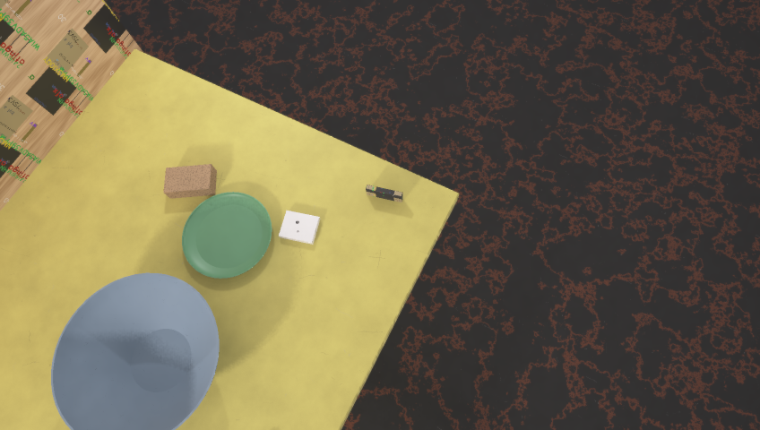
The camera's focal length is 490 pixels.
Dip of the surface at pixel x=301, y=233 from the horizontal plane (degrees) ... 1
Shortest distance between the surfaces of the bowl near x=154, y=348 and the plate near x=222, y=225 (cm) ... 5.7
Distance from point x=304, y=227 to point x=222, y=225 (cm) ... 15.0
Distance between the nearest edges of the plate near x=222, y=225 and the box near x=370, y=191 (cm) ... 17.5
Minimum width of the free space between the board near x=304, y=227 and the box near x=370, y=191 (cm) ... 9.3
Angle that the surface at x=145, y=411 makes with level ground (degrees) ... 41
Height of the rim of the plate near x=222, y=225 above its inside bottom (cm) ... 1.1
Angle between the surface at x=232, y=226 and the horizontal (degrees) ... 0
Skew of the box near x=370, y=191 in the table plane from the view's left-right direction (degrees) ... 15
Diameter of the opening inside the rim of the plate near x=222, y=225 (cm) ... 15.5
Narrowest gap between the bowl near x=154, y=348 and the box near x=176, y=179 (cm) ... 17.1
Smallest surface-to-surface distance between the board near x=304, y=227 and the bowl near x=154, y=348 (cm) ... 16.4
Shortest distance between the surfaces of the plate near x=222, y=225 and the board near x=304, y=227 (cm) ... 1.2
